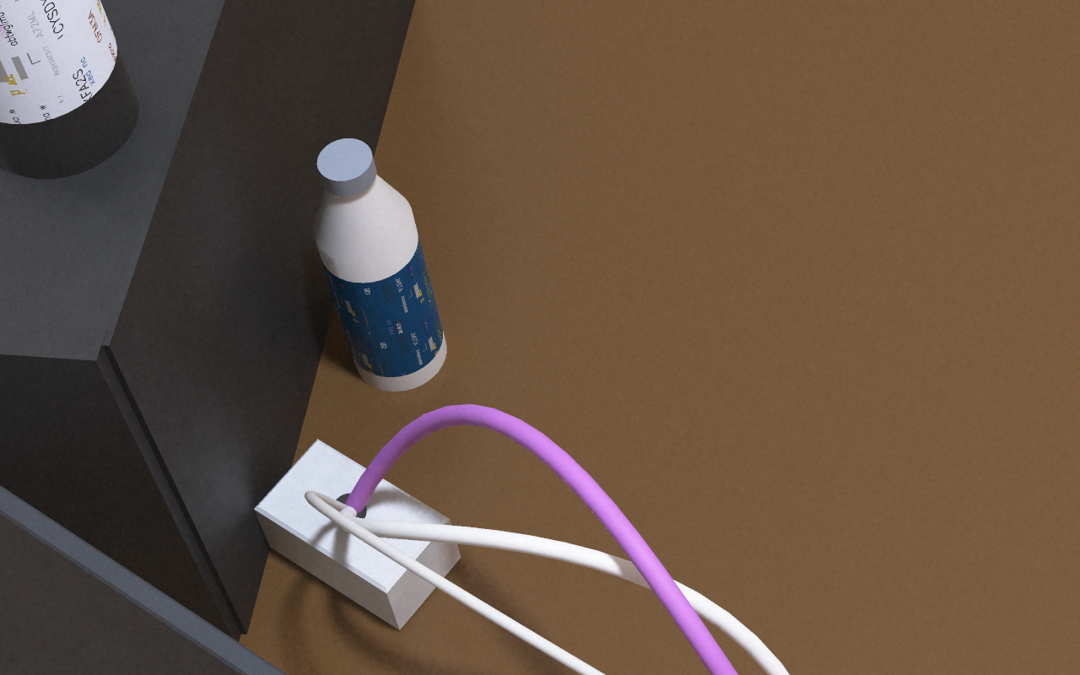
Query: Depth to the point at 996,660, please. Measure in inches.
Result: roughly 44.2 inches
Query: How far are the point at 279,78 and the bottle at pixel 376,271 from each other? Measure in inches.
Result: roughly 4.7 inches
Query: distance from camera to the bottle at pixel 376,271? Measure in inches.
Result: roughly 46.3 inches
